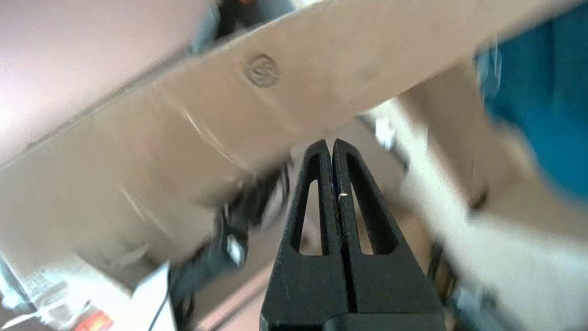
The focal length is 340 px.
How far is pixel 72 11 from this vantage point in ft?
3.073

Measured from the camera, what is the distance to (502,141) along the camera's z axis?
20.59 inches

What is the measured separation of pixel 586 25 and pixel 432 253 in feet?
3.066

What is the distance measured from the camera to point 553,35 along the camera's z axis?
0.319 m

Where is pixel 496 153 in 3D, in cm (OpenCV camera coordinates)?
(31.8, -1.9, 52.5)

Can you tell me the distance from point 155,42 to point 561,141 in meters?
1.037

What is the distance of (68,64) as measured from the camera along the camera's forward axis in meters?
0.957

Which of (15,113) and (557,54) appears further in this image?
(15,113)

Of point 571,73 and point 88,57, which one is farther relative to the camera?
point 88,57

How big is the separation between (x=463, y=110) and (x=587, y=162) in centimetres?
17.2

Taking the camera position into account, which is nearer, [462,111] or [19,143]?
[462,111]

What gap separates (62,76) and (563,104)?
3.701 feet

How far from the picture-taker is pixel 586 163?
37.6cm

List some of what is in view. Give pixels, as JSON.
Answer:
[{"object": "blurred lid", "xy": [227, 108]}]

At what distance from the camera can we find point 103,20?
0.970 meters

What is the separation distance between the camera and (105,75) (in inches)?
39.18

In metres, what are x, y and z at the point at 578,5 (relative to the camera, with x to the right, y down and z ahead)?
(0.247, -0.139, 0.286)

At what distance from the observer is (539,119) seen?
0.385 m
